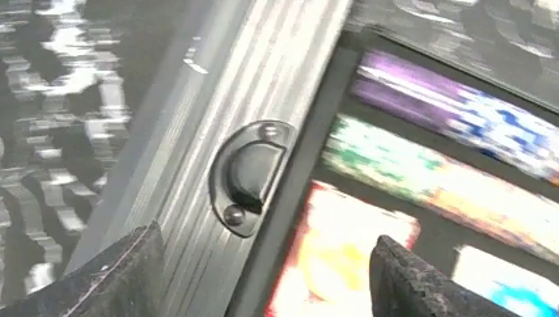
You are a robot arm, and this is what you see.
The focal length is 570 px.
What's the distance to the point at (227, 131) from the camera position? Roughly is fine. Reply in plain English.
I'd say 36 cm.

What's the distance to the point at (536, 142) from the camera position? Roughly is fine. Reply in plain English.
I'd say 38 cm.

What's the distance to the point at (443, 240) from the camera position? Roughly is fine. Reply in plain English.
I'd say 37 cm.

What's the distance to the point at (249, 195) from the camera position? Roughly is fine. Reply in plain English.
I'd say 35 cm.

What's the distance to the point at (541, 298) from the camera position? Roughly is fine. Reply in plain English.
I'd say 37 cm.

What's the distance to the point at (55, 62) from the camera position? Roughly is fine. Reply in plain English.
I'd say 41 cm.

